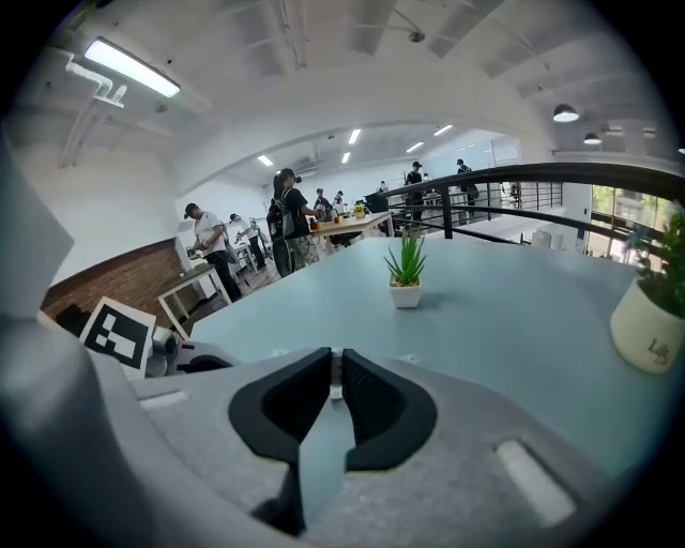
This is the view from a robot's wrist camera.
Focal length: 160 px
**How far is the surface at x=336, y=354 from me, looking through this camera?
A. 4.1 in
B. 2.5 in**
A.

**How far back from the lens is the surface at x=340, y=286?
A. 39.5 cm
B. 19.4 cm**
A.

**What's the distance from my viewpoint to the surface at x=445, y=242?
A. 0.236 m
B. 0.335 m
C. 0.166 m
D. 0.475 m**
D.

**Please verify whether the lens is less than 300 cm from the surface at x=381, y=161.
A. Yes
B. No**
B.

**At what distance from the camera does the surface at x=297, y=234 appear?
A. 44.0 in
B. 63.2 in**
B.

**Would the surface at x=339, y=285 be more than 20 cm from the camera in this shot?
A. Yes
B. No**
A.

